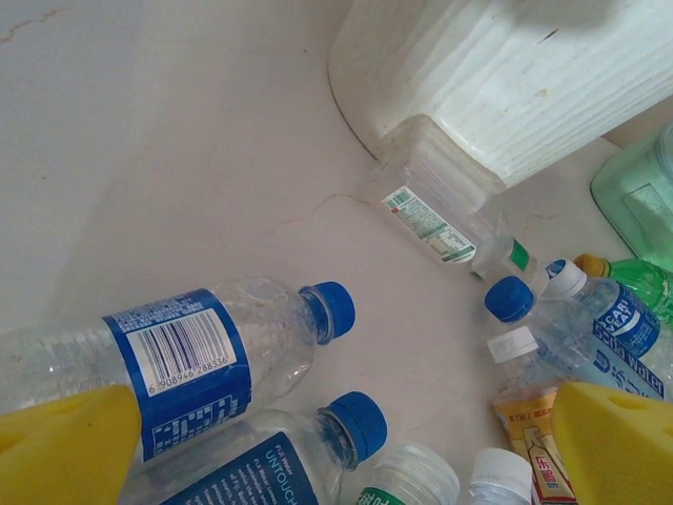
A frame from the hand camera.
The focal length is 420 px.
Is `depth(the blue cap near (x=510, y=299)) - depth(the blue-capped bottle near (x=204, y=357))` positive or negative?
positive

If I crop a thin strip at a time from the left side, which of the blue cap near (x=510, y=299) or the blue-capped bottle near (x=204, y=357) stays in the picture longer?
the blue cap

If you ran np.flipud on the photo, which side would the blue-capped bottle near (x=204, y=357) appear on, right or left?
left

